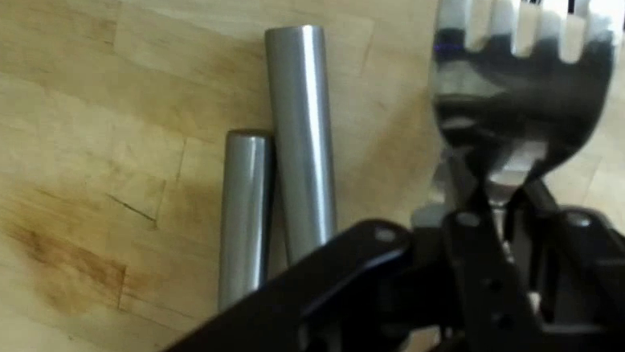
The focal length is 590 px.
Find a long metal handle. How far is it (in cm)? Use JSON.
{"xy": [248, 182], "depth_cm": 22.7}
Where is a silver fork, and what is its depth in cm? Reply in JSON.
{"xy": [520, 83], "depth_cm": 15.0}
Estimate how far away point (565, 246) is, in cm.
11.8
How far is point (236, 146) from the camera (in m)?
0.227
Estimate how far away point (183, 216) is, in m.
0.262
